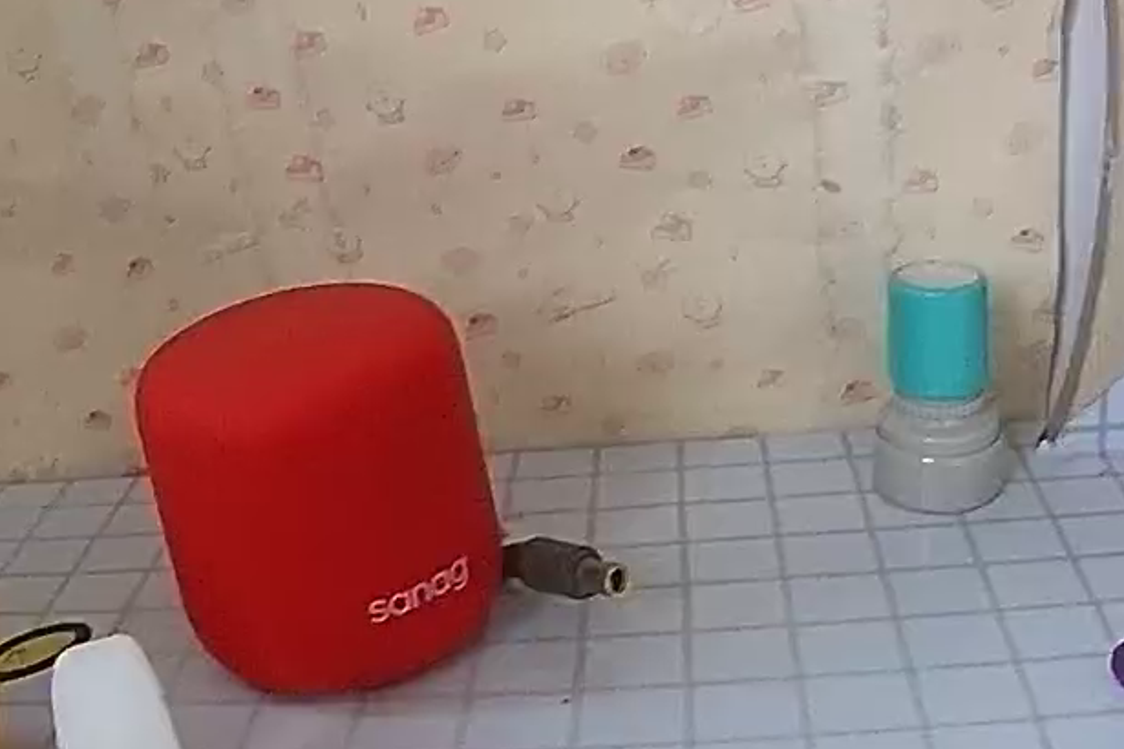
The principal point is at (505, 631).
Can you work out the 3D position of the red cylinder relative to the camera? Please use x right, y down, z forward and give the numbers in centimetres. [-3.6, -2.8, 27.7]
